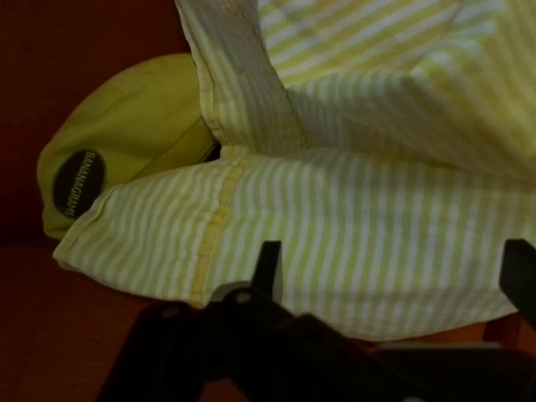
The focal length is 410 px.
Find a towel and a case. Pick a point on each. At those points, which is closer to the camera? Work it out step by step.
Towel: at (360, 217), depth ≈ 21.1 cm
Case: at (137, 120), depth ≈ 28.9 cm
Compare the depths: 21.1 < 28.9
Closer to the camera: towel
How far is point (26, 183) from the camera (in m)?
0.325
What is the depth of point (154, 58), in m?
0.299
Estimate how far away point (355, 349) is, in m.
0.088
